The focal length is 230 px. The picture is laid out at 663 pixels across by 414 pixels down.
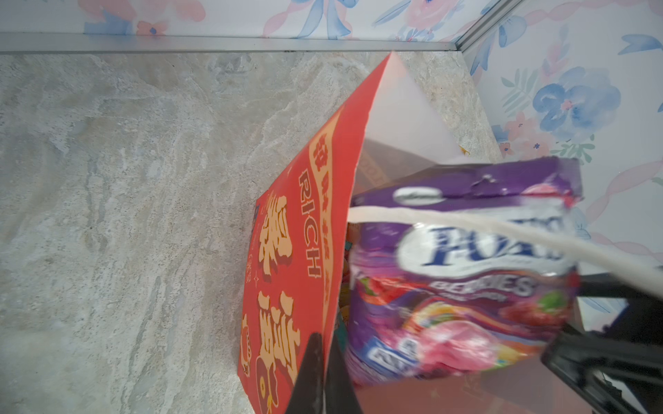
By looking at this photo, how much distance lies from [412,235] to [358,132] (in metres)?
0.053

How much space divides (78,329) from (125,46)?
0.318m

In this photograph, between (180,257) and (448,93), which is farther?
(448,93)

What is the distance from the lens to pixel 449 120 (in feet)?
1.882

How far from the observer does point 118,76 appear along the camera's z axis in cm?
28.6

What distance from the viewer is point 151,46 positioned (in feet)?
1.024

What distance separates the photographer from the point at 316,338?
8.6 centimetres

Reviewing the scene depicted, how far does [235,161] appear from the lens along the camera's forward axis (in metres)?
0.328

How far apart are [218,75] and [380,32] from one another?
1.239 ft

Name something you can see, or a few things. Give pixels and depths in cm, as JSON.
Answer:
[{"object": "paper bag", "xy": [287, 250], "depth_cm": 12.8}]

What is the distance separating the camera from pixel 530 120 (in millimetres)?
616

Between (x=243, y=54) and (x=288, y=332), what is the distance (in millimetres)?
394

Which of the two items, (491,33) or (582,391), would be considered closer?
(582,391)

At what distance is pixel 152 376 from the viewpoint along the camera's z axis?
0.814ft

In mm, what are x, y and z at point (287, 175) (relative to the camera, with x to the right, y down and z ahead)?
(-25, -21, 146)

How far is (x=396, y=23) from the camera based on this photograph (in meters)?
0.510

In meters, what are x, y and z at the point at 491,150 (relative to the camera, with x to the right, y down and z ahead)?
(0.453, -0.156, 0.637)
